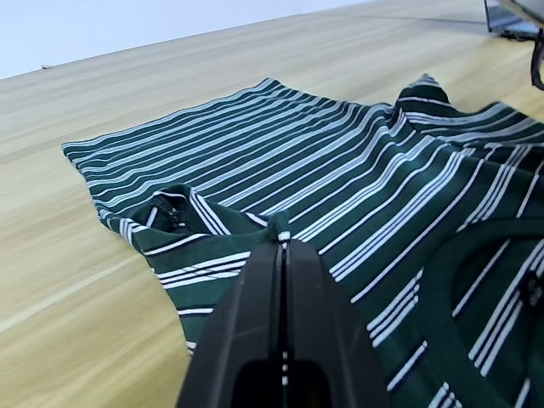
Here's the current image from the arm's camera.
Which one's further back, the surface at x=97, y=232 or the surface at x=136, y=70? the surface at x=136, y=70
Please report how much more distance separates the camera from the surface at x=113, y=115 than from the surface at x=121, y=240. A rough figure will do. 17 cm
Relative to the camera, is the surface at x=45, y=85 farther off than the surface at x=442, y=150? yes
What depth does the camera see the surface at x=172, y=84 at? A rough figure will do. 43 cm
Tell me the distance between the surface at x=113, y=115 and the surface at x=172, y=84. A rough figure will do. 12 cm
